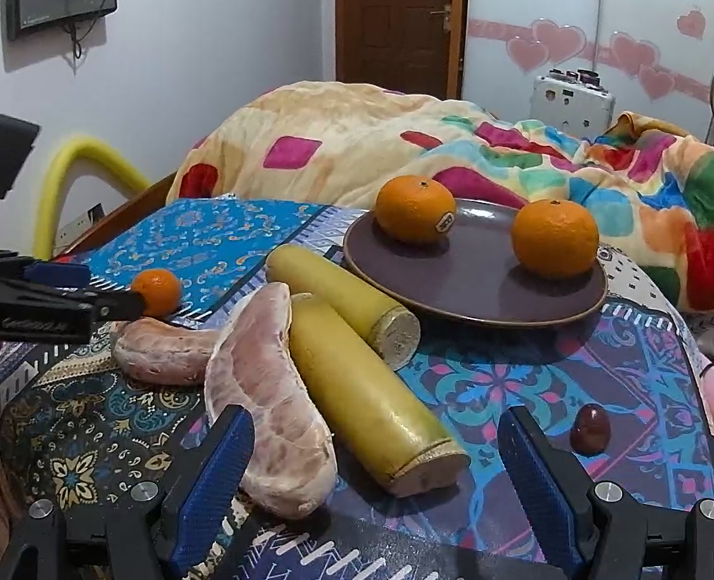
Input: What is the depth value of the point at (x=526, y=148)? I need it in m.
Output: Around 0.855 meters.
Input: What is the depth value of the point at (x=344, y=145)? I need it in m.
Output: Around 0.628 meters.
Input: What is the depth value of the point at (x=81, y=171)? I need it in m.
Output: Around 1.050 meters.
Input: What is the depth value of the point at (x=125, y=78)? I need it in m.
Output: Around 1.112 meters.
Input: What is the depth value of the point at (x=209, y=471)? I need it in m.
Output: Around 0.080 meters.
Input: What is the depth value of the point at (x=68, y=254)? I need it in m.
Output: Around 0.530 meters.
